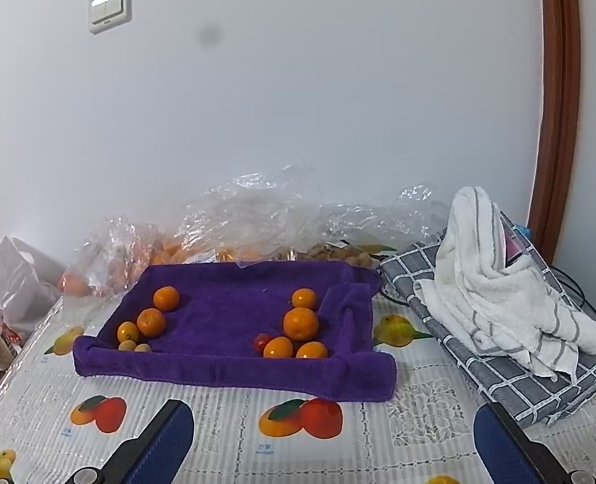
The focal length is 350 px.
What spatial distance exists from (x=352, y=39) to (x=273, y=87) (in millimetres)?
155

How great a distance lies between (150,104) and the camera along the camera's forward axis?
0.564 m

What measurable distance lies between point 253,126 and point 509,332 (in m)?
0.495

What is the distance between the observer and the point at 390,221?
495 millimetres

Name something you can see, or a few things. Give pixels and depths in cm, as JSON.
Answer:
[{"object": "checked cloth", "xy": [526, 373], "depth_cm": 30.2}, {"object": "white striped towel", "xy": [504, 293], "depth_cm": 33.9}]

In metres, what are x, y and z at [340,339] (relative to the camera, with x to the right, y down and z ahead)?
(0.047, 0.108, 0.377)

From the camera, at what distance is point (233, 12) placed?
0.497m

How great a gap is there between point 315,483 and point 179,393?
18.9cm

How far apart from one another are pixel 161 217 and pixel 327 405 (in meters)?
0.491

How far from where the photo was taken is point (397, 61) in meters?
0.522

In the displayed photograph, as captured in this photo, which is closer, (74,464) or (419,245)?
(74,464)

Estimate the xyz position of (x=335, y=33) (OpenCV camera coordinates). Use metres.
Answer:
(0.051, -0.352, 0.509)

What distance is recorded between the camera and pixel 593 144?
0.432m

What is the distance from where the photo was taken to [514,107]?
1.744 ft

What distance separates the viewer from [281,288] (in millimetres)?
526

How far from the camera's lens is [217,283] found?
543mm

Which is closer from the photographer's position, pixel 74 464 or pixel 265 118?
pixel 74 464

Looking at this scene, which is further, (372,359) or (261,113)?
(261,113)
